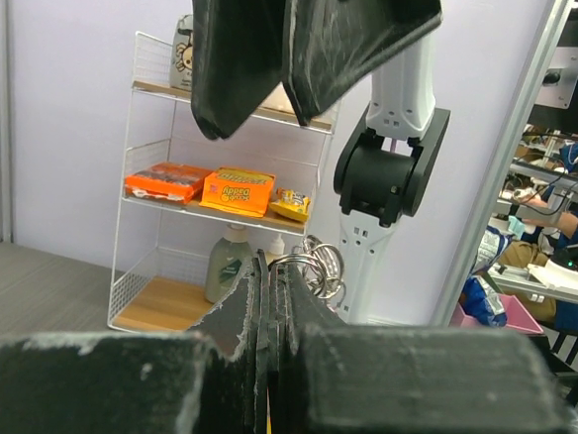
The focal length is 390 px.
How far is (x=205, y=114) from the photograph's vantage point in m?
0.112

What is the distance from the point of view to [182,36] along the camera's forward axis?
57.8 cm

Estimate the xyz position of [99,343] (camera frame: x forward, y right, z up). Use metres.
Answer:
(0.034, -0.017, -0.011)

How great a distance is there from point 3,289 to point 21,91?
413 mm

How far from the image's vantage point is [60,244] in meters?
0.885

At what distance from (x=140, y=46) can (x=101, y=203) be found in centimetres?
42.5

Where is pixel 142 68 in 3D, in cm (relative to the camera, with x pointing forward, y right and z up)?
(56.0, -21.4, 21.6)

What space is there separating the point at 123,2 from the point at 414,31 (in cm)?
78.5

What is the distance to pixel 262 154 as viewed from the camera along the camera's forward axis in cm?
78.4

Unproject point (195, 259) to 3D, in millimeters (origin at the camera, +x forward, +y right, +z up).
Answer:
(837, -203, -91)

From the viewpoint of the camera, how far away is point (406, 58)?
0.345 m

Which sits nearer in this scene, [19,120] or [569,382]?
[569,382]

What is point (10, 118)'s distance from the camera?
814mm

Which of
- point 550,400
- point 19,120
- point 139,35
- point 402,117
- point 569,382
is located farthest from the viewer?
point 19,120

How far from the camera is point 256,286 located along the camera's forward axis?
0.110 m

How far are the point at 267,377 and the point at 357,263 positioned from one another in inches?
15.38

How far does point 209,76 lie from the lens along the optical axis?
114 millimetres

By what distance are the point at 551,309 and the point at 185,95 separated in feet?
4.435

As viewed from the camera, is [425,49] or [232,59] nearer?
[232,59]

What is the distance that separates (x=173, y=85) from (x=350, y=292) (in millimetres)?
423

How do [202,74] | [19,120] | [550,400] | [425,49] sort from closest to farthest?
[550,400] < [202,74] < [425,49] < [19,120]

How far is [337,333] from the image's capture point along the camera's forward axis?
36 mm

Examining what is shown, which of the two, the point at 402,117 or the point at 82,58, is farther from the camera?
the point at 82,58
